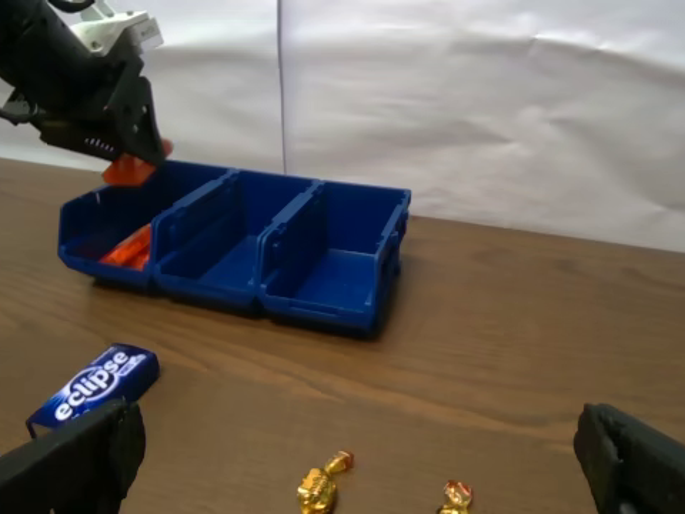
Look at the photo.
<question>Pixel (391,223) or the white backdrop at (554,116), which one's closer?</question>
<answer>pixel (391,223)</answer>
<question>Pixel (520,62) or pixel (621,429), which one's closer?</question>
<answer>pixel (621,429)</answer>
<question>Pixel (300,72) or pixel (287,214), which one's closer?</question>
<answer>pixel (287,214)</answer>
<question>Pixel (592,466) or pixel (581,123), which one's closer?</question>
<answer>pixel (592,466)</answer>
